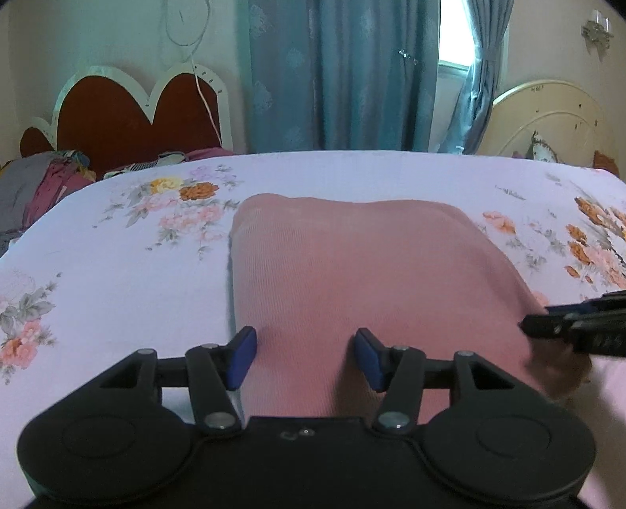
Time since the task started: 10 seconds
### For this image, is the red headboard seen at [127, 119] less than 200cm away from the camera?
yes

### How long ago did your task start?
Your task started 10 seconds ago.

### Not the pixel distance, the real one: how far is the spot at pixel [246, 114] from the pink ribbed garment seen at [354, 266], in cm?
around 129.3cm

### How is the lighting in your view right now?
The room is softly lit, with a bright, washed-out patch at the window.

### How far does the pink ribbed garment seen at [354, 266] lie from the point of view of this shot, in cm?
around 21.2cm

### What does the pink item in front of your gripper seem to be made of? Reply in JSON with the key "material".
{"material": "ribbed fabric"}

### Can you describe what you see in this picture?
A black gripper with blue-tipped fingers is in front of a pink piece of cloth laid on a flower-printed white surface, with headboards and blue curtains in the background.

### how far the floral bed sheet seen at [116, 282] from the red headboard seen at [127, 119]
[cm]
around 133.2cm

